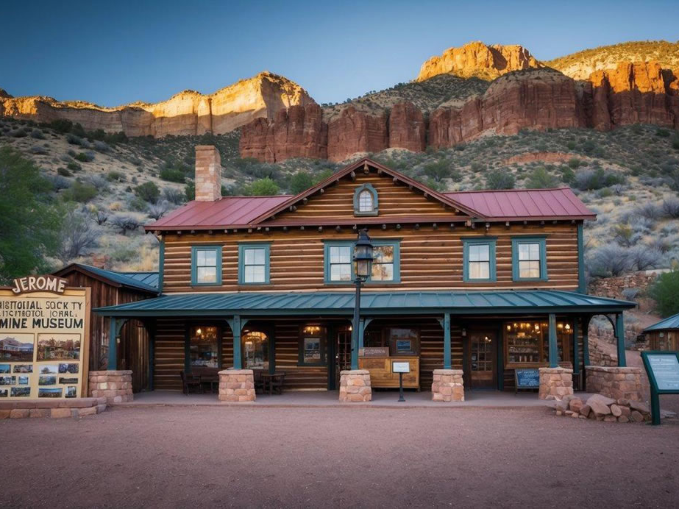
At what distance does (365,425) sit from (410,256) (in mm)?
8403

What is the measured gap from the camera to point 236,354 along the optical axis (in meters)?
17.8

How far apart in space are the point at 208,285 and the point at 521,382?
10.9m

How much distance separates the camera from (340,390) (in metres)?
16.9

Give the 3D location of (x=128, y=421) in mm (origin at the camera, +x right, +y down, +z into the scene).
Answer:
(-4857, 3834, 13974)

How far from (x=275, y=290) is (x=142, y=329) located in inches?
183

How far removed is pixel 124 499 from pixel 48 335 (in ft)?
31.1

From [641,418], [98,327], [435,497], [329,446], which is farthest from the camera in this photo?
[98,327]

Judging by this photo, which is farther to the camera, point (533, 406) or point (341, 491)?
point (533, 406)

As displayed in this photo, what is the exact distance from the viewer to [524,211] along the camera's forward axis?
20.5 metres

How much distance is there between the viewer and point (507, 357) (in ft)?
65.1

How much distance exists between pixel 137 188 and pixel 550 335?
47544 millimetres

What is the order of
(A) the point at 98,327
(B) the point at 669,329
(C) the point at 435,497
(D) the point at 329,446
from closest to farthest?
(C) the point at 435,497
(D) the point at 329,446
(A) the point at 98,327
(B) the point at 669,329

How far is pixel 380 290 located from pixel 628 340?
19399 mm

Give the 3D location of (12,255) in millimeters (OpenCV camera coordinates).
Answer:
(-13548, 46, 25214)

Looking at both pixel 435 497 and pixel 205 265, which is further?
pixel 205 265

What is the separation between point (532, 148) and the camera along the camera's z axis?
7889 cm

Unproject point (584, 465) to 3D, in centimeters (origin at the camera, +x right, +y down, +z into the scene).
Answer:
(370, 318, 914)

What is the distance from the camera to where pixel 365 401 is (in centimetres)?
1656

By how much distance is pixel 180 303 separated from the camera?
1897 centimetres

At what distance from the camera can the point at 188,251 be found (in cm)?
2146

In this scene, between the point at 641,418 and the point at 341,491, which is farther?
the point at 641,418

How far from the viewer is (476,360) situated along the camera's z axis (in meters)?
20.2
